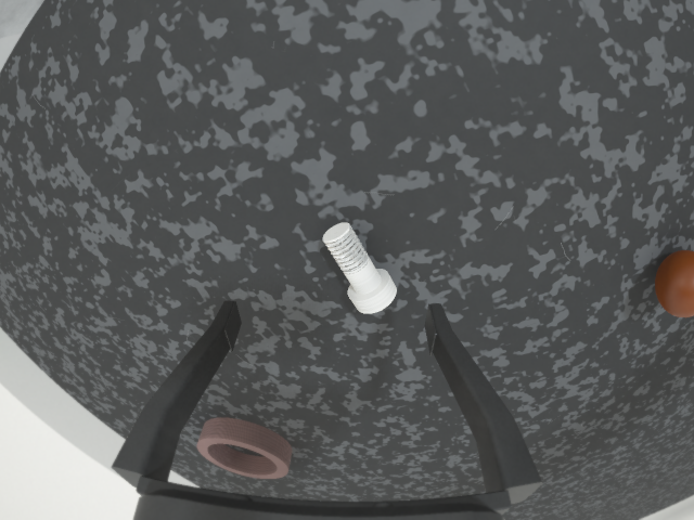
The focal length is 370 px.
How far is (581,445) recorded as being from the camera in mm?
325

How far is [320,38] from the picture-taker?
139mm

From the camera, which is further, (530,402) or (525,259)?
(530,402)

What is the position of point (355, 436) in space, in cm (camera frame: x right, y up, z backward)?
(0.7, -16.6, -32.3)

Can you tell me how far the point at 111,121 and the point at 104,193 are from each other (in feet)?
0.159

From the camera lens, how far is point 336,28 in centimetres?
13.6

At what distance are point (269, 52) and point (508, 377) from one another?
26.4 centimetres

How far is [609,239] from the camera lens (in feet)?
0.586

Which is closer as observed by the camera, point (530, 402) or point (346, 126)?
point (346, 126)

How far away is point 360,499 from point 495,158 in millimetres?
476

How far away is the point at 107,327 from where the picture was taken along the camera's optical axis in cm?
27.2

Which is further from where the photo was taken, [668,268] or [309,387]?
[309,387]

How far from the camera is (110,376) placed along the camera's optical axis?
322 millimetres

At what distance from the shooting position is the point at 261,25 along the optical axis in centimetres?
13.7

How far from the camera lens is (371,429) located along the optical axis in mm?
313

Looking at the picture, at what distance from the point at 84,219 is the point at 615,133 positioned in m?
0.320

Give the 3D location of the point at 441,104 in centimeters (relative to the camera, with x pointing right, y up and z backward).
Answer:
(4.2, 6.9, -15.1)
